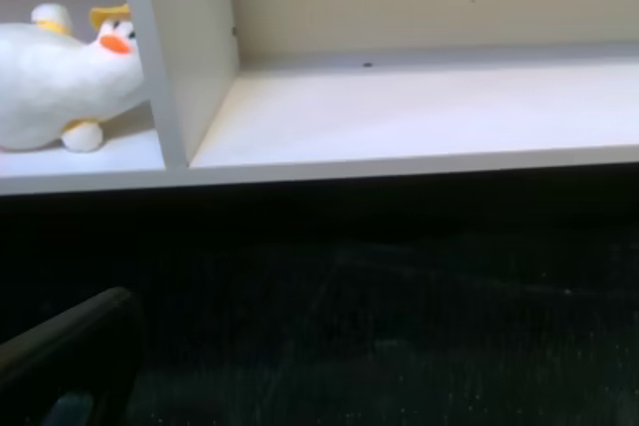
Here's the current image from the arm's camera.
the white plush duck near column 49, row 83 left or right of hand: left
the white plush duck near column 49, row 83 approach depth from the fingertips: 20.4 cm
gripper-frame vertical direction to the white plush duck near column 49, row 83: down
